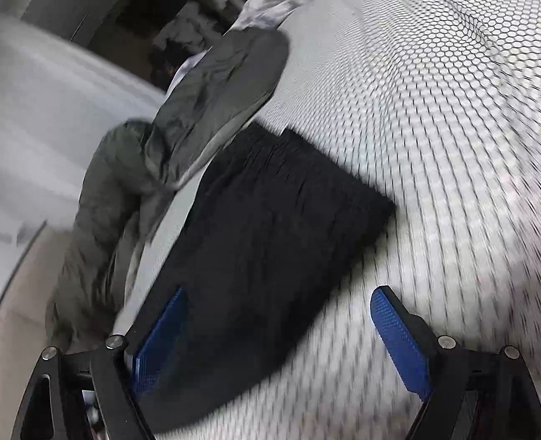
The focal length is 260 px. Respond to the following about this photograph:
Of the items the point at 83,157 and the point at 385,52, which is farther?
the point at 83,157

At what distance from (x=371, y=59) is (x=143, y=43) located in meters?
3.847

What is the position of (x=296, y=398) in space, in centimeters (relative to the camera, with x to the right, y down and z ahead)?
(1.5, 10.4, 12.3)

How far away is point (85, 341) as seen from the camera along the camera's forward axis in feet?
2.659

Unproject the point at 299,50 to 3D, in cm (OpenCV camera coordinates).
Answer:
(5.6, -33.5, 42.7)

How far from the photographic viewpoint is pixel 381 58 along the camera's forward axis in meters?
0.195

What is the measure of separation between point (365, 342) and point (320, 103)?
0.783 feet

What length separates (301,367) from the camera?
13.2 cm

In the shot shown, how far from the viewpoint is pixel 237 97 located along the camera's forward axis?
1.685ft

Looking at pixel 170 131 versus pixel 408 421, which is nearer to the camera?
pixel 408 421

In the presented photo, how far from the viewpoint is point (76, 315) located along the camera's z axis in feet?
2.538

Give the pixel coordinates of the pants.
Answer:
(267, 243)

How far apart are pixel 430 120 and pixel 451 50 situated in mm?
77

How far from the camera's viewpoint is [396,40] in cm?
18.4

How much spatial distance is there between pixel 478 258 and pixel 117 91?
1887 mm

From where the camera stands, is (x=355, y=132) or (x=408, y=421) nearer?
(x=408, y=421)

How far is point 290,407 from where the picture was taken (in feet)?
0.400

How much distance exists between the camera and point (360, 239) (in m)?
0.131
